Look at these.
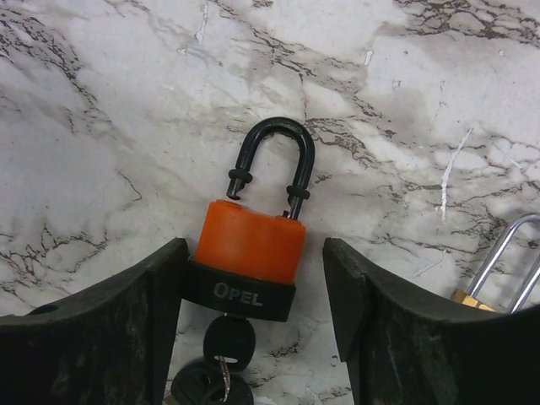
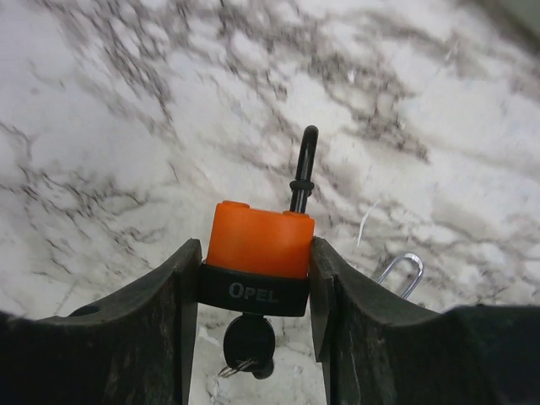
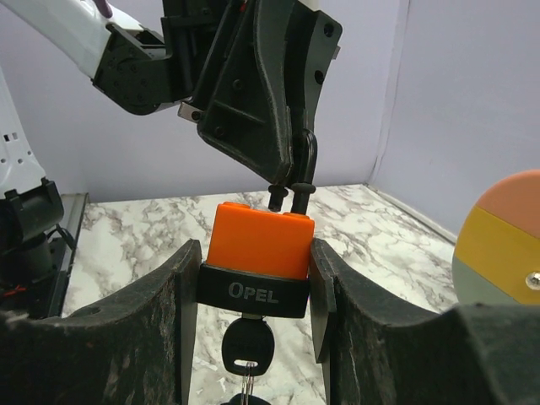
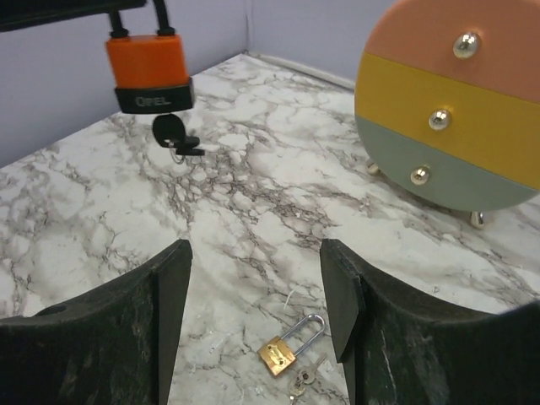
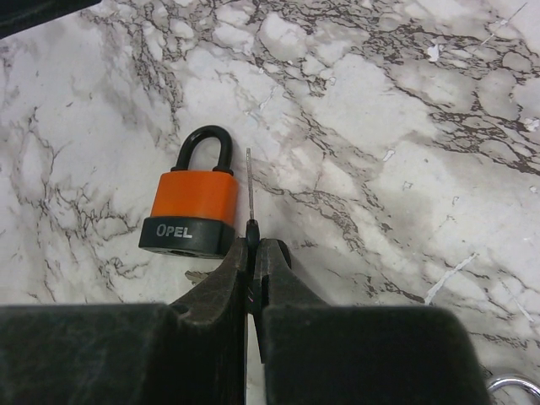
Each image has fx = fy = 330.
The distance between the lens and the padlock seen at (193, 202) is 0.16 m.
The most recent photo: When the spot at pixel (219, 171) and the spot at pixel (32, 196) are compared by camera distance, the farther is the spot at pixel (32, 196).
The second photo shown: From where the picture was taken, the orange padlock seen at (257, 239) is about 0.13 m away.
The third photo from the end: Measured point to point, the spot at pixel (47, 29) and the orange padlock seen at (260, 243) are 0.31 m apart.
